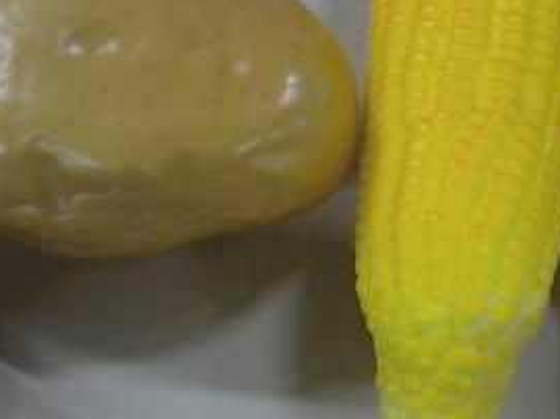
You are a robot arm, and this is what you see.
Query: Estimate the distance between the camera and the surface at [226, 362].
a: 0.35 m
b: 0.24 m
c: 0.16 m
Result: b
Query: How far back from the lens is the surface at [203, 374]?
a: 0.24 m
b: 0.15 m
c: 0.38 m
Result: a
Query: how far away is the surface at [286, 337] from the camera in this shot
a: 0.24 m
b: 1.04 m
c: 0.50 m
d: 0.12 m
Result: a
